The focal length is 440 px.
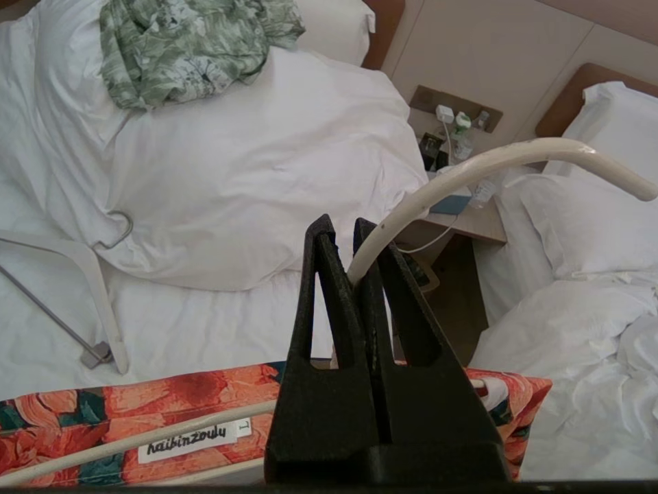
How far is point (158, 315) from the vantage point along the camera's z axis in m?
0.874

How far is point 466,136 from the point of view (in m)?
1.627

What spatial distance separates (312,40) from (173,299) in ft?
2.347

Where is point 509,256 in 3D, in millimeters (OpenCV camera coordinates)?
(591, 31, 1481)

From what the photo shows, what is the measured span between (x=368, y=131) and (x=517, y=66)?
0.737 m

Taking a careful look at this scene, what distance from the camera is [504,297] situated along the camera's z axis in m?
1.440

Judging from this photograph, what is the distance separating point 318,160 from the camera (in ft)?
3.068

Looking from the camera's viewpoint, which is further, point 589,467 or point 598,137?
point 598,137

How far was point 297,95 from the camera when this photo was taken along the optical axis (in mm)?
931

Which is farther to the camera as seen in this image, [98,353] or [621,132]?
[621,132]

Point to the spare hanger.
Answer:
[74,275]

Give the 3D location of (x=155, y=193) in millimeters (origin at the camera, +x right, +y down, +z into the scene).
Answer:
(-338, -104, 850)

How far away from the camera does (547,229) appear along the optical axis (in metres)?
1.374

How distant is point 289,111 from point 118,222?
0.414 m

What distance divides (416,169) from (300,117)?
0.373m

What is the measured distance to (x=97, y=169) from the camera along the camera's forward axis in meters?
0.858

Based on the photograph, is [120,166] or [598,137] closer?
[120,166]

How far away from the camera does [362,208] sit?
0.994 metres
